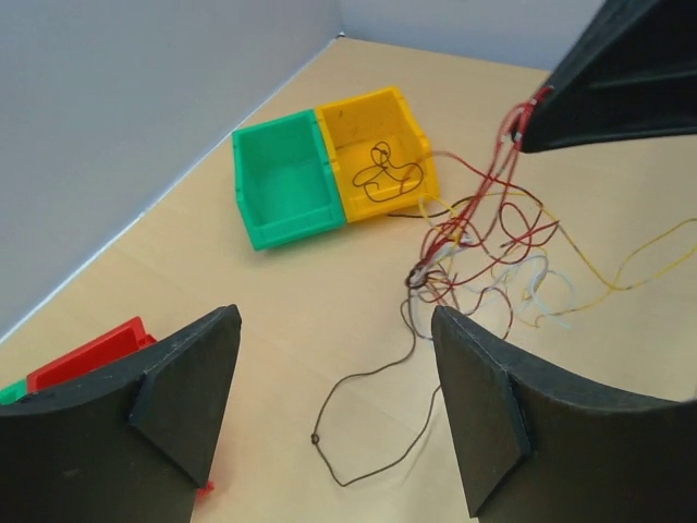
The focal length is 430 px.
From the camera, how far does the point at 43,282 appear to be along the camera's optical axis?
0.574 meters

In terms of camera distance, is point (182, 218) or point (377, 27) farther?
point (377, 27)

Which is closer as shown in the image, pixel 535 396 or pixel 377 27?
pixel 535 396

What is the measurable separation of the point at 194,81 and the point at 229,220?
0.762 feet

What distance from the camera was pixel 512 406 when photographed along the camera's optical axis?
0.260 ft

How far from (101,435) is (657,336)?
18.90 inches

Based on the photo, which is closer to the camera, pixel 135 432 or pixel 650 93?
pixel 135 432

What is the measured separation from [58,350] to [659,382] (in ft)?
2.175

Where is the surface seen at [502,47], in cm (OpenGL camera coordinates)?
(25.6, 37.3, -71.6)

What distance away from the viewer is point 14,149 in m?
0.494

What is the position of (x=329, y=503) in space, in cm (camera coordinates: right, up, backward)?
(-2.0, -20.9, -37.5)

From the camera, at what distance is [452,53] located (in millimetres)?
776

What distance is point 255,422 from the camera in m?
0.430

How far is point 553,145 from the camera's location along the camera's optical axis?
0.620ft

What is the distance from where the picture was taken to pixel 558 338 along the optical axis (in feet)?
1.392

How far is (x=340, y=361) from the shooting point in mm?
452

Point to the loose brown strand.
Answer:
(317, 439)

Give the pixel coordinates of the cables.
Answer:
[479,245]

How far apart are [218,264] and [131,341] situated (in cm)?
15.8
